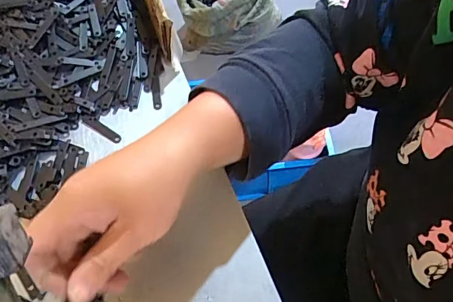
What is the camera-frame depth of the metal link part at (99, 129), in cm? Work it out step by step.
Edges: (81, 115), (120, 141)
Physical span across the line of sight ~ 4.6 cm
Apparent span = sqrt((120 - 81)**2 + (141 - 115)**2) = 47 px
Focal length ~ 420 px
Distance = focal length * physical span / apparent span = 420 * 4.6 / 47 = 41.1 cm
